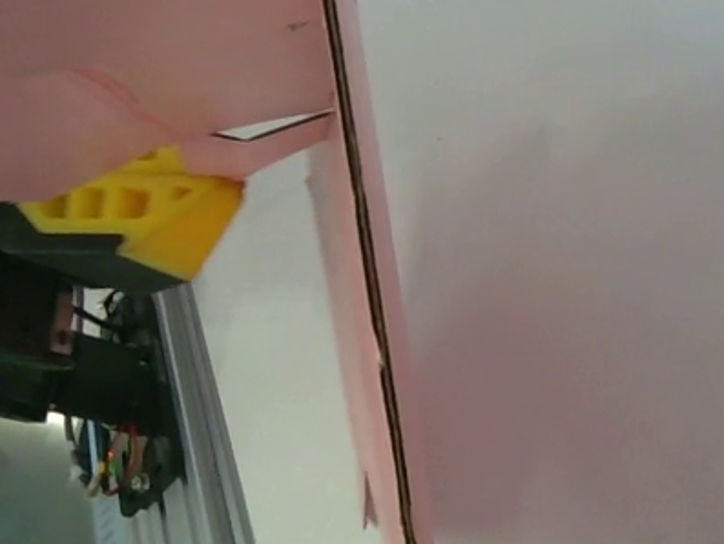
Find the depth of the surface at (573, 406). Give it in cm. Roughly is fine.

approx. 30 cm

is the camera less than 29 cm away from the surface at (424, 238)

no

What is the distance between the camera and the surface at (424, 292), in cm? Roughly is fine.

approx. 39 cm

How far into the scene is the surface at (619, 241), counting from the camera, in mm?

approx. 311 mm

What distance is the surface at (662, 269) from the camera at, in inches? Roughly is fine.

approx. 11 in

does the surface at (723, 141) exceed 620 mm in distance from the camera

no

